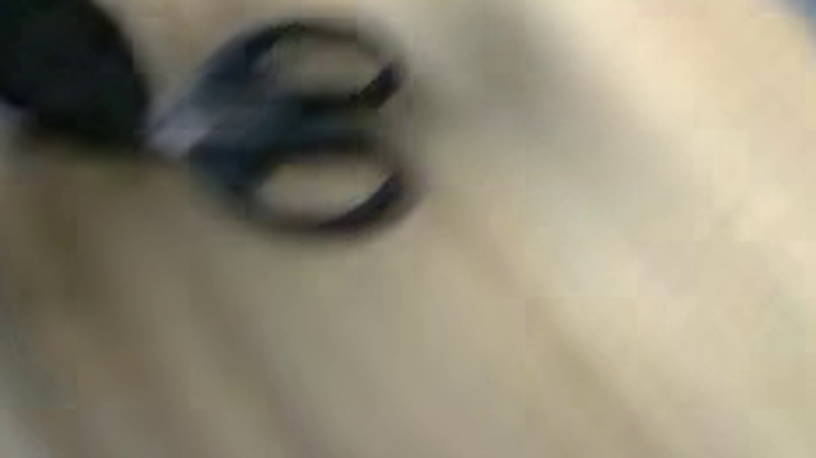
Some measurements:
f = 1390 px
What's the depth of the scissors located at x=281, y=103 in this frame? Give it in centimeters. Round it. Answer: 35 cm
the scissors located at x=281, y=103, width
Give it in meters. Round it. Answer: 0.05 m
